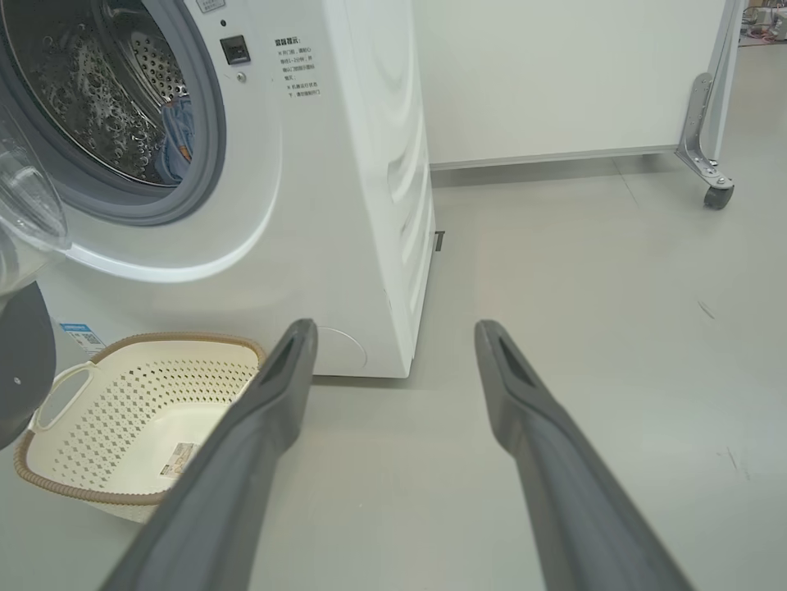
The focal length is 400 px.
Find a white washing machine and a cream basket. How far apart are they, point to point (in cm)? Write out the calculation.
White washing machine: at (239, 239), depth: about 49.2 cm
Cream basket: at (108, 454), depth: about 58.0 cm
Gap in the image plane: about 37.0 cm
Depth gap = 58.0 - 49.2 = 8.8 cm
Straight-line distance = sqrt(gap in the image plane^2 + depth gap^2) = sqrt(37.0^2 + 8.8^2) = 38.0 cm
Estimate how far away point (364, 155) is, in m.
0.399
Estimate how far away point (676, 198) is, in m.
0.890
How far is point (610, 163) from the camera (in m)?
1.055
